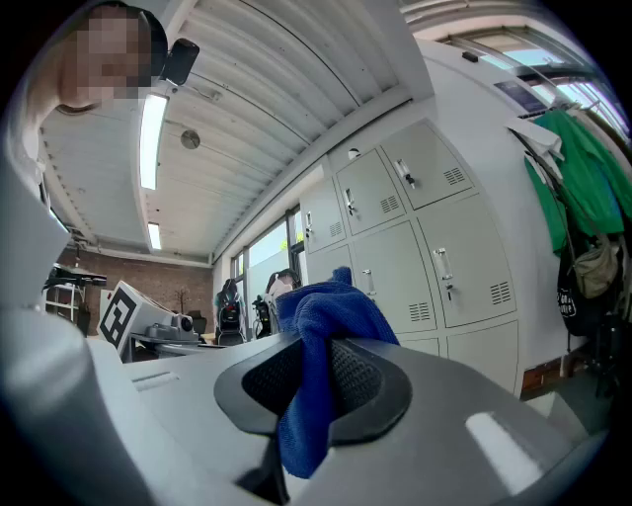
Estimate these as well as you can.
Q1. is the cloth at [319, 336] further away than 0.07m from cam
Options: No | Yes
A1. Yes

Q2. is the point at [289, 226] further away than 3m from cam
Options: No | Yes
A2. No

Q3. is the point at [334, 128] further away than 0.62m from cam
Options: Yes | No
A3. Yes

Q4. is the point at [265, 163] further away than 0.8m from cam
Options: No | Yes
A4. Yes

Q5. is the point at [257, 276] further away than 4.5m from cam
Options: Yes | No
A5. No

